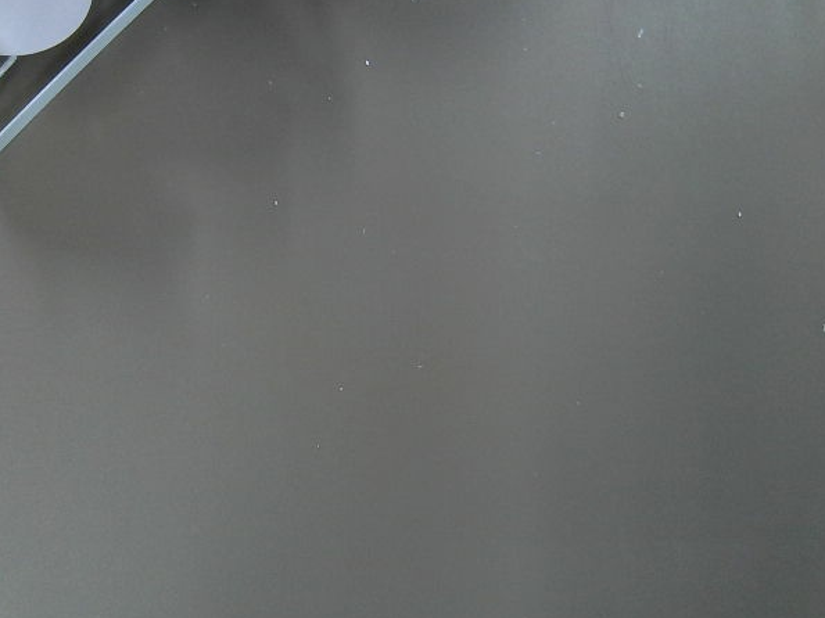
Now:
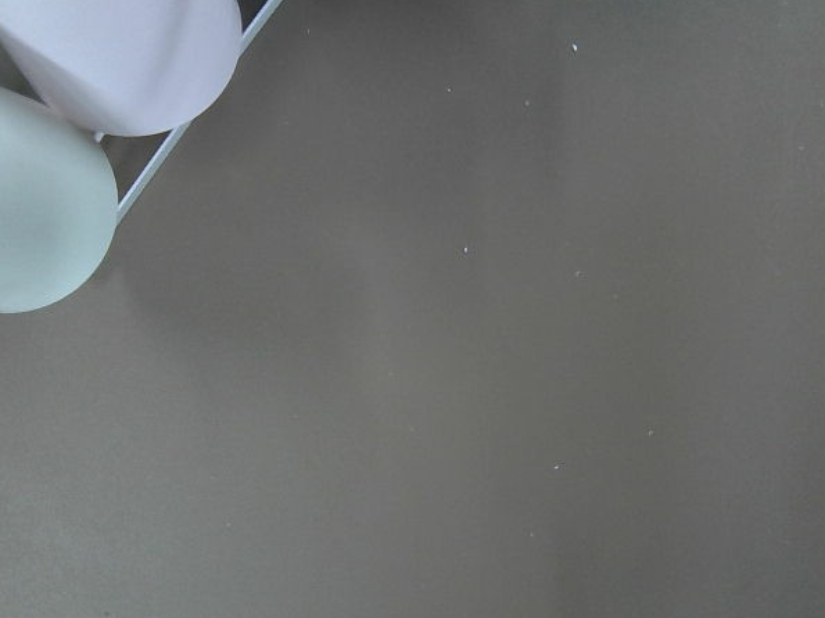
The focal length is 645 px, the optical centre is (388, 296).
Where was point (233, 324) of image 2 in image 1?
[81, 243]
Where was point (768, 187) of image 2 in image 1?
[515, 180]
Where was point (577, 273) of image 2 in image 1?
[364, 231]
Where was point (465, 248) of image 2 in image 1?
[275, 202]
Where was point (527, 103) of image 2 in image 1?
[330, 98]
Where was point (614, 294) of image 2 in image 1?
[393, 250]
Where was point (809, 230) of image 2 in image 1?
[548, 216]
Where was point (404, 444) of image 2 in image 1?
[214, 357]
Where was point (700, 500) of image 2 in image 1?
[463, 431]
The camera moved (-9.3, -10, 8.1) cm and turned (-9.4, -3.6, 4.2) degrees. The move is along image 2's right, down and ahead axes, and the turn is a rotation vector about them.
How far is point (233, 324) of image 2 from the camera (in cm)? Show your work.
In image 1: (81, 243)
Lens distortion: small
Without the rotation = (81, 243) rotated by (9.4, 3.6, -4.2) degrees = (116, 159)
Disparity in y = 159 - 324 = -165 px
Pixels from centre = 159 - 296 = -137 px
Depth = (focal length * move down - pixels from centre * move ahead) / disparity = (645 * (-10) - (-137) * 8.1) / (-165) = (-6450 - (-1109.7)) / (-165) = -5340.3 / (-165) = 32.4 cm
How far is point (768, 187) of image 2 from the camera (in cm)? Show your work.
In image 1: (515, 180)
Lens distortion: small
Without the rotation = (515, 180) rotated by (9.4, 3.6, -4.2) degrees = (551, 53)
Disparity in x = 551 - 768 = -217 px
Pixels from centre = 551 - 388 = 163 px
Depth = (focal length * move right - pixels from centre * move ahead) / disparity = (645 * (-9.3) - 163 * 8.1) / (-217) = (-5998.5 - 1320.3) / (-217) = -7318.8 / (-217) = 33.7 cm
